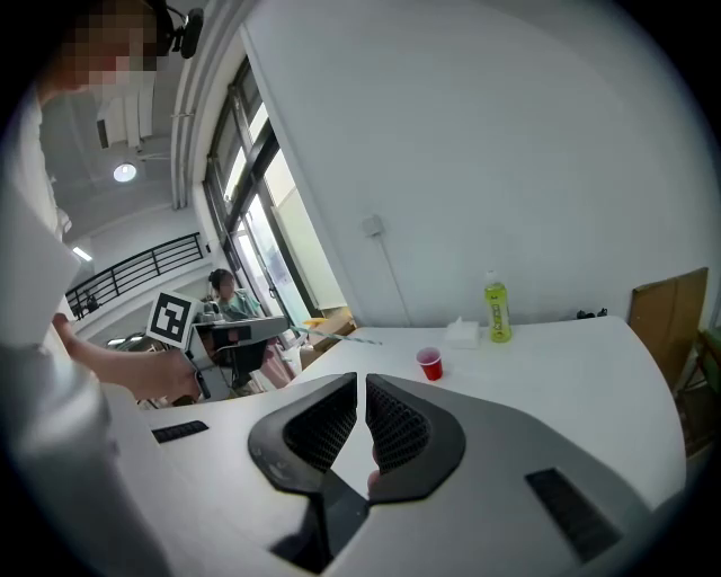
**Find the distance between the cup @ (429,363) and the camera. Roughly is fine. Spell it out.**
sixteen inches

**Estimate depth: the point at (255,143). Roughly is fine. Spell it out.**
fifty-one inches

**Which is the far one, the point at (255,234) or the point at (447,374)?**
the point at (255,234)

